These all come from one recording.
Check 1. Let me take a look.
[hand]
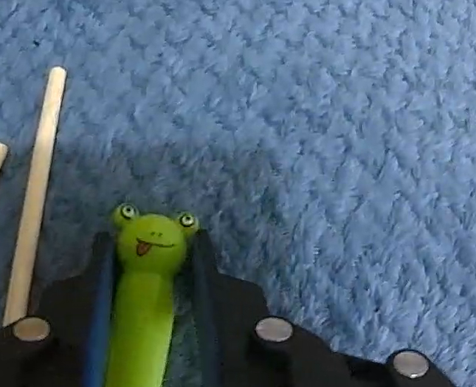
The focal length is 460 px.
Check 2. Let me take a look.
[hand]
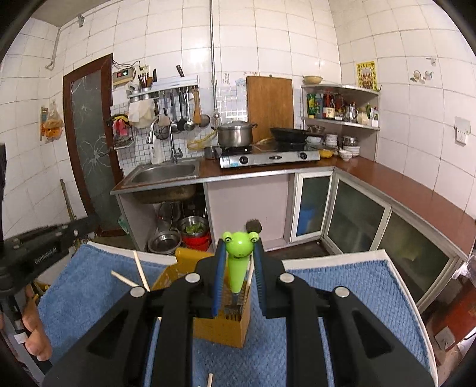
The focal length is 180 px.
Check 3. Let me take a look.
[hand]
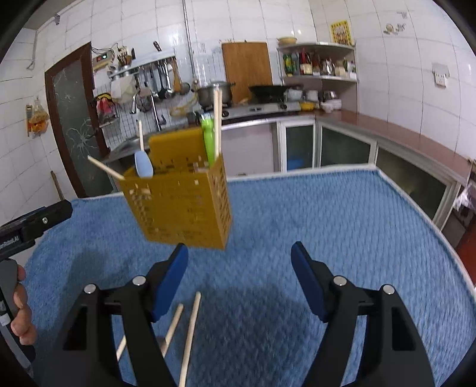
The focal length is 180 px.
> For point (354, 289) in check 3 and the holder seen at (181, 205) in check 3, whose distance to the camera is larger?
the holder seen at (181, 205) in check 3
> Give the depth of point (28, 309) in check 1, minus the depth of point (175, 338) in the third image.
-4.0 cm
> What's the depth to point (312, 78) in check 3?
about 151.6 cm
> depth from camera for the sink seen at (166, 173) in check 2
about 118.8 cm
